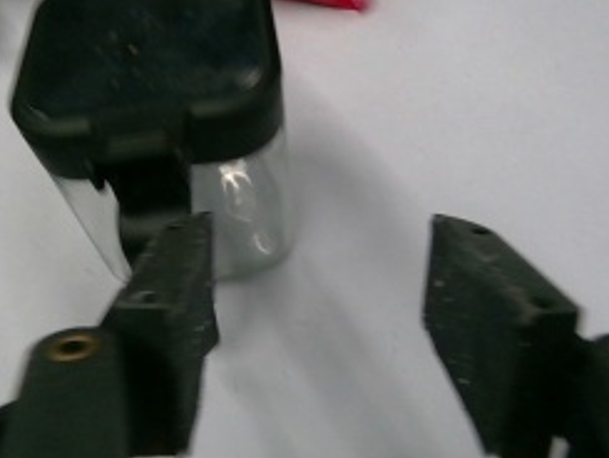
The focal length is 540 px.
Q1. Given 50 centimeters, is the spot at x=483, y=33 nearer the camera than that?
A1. Yes.

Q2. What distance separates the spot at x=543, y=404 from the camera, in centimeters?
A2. 7.6 centimeters.

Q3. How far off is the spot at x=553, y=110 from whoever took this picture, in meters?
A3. 0.248 meters.

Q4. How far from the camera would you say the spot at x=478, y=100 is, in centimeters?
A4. 25.2 centimeters.

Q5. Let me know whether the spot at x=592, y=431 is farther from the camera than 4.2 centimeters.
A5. Yes.

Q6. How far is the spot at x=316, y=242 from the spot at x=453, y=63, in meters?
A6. 0.124 meters.

